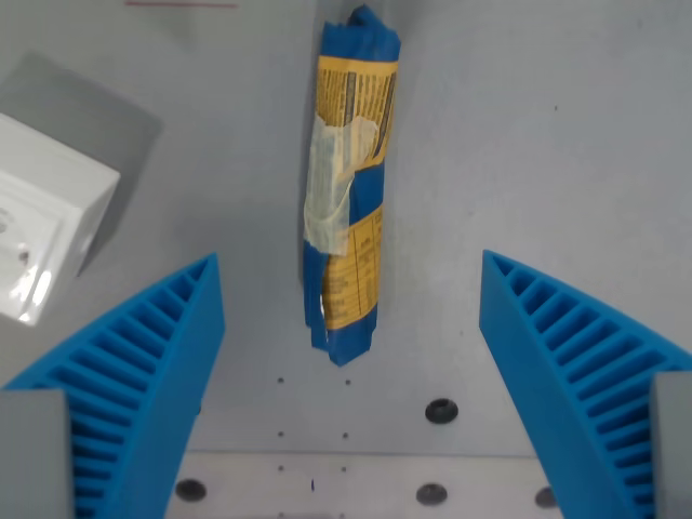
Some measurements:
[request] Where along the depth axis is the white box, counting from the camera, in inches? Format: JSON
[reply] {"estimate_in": 10.1}
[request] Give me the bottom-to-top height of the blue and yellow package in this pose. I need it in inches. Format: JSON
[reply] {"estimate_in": 1.5}
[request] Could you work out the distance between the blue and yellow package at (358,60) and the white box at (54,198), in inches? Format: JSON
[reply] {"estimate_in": 5.1}
